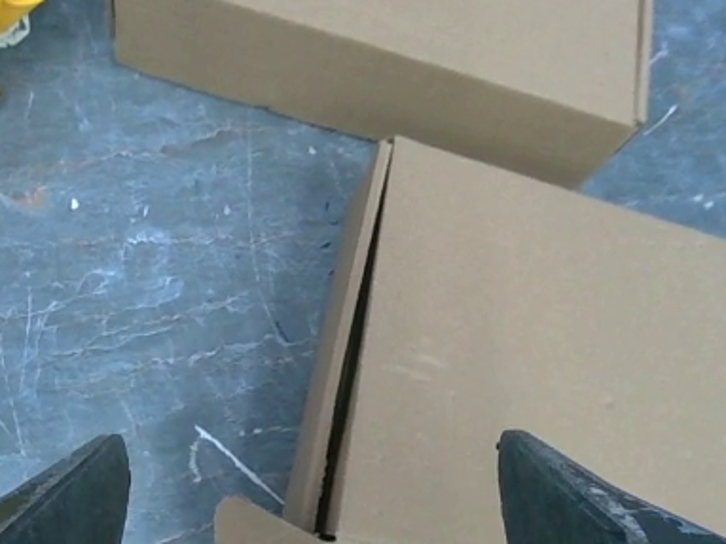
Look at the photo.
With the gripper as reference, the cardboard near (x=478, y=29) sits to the right.
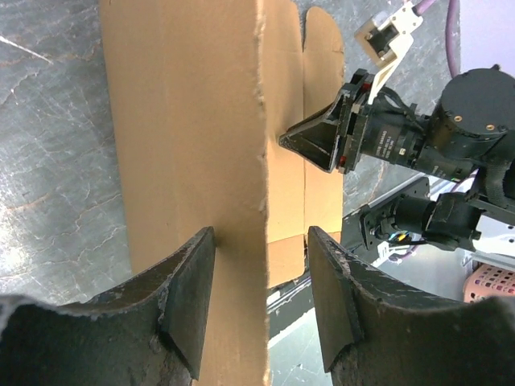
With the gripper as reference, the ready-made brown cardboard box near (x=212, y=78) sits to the left.
